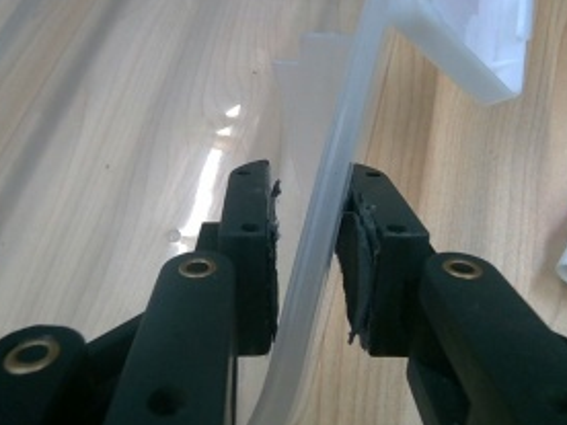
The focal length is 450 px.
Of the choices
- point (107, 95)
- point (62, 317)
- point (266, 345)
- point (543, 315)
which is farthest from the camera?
point (107, 95)

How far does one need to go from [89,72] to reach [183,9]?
0.209 feet

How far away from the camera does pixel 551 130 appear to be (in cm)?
18.6

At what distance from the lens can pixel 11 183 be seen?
8.26 inches

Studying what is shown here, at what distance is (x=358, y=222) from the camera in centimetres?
8.9

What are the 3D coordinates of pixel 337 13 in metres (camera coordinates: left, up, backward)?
(-0.028, 0.104, -0.231)

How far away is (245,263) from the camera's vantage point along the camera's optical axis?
0.083 metres

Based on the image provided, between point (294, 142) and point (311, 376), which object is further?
point (294, 142)

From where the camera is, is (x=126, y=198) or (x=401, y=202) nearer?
(x=401, y=202)

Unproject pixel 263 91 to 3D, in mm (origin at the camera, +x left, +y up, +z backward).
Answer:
(10, 59, -215)

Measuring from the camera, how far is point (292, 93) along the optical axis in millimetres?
206

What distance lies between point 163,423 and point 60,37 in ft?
0.865

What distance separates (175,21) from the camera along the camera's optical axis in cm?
24.4

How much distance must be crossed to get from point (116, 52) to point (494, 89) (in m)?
0.194

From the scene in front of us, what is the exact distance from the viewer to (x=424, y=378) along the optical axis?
0.245 feet

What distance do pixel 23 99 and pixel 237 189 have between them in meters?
0.194

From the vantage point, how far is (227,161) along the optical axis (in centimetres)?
20.0

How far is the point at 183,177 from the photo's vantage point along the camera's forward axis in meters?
0.199

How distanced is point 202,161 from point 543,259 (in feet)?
0.469

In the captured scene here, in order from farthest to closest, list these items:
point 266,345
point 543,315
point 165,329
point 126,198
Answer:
point 126,198 → point 543,315 → point 266,345 → point 165,329

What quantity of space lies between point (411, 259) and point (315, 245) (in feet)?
0.065

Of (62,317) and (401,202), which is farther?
(62,317)

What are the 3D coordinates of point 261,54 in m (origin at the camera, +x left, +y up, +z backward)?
(0.011, 0.081, -0.225)
